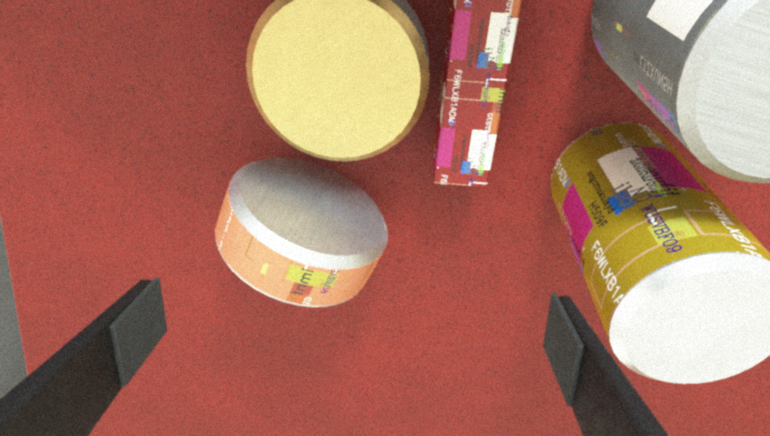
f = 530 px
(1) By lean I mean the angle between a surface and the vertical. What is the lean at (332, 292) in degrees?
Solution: 57
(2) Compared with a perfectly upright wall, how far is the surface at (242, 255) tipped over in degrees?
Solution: 59
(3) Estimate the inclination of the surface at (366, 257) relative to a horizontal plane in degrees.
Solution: 64
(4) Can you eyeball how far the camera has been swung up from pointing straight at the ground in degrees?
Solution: 33
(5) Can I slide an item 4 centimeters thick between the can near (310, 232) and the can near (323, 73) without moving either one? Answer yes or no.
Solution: no
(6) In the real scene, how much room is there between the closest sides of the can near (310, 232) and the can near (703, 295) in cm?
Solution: 9
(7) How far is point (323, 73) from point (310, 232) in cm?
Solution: 7
